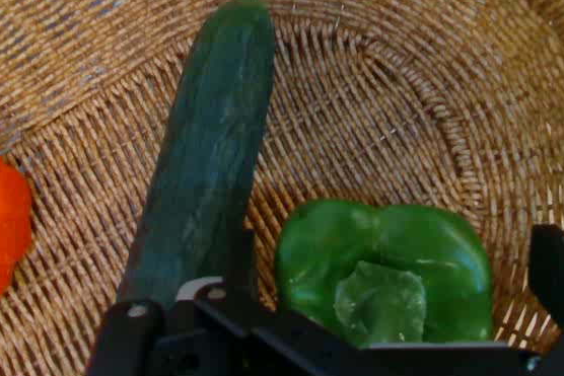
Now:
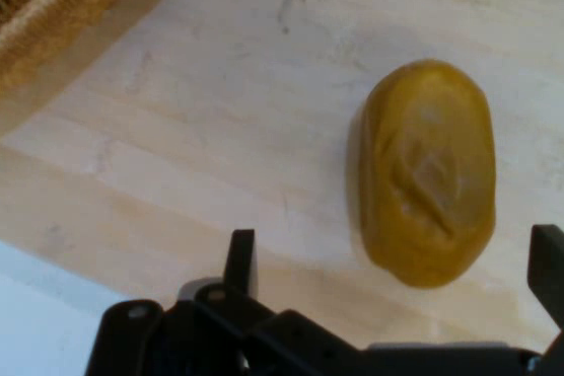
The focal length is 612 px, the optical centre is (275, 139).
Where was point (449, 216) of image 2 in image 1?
out of view
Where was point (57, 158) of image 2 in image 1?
out of view
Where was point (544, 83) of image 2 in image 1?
out of view
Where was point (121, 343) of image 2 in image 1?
on the gripper
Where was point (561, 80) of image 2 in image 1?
out of view
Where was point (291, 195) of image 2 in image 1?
out of view
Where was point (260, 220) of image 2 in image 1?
out of view
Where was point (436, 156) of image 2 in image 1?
out of view
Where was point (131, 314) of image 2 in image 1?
on the gripper
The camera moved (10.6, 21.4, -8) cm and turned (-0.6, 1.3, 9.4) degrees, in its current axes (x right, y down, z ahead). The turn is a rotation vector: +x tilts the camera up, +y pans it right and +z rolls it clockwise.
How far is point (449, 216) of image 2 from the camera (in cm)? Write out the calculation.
Same point in image 1: out of view, so can't triangulate
Depth by eye ≈ 23.1 cm
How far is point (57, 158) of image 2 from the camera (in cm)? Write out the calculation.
Same point in image 1: out of view, so can't triangulate
Depth by eye ≈ 32.2 cm
